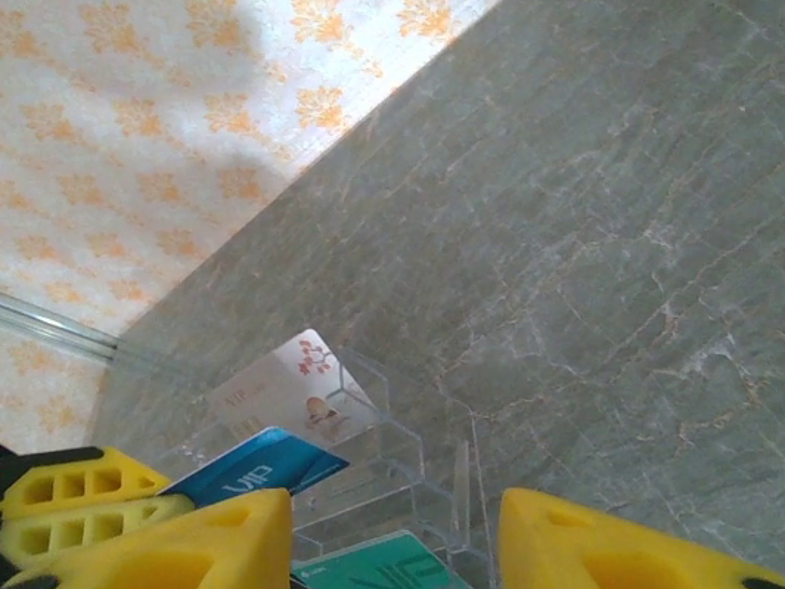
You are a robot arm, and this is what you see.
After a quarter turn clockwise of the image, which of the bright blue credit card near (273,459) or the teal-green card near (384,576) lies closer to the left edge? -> the teal-green card
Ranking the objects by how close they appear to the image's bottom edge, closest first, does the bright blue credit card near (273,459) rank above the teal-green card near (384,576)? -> no
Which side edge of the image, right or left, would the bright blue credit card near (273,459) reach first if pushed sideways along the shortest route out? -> left
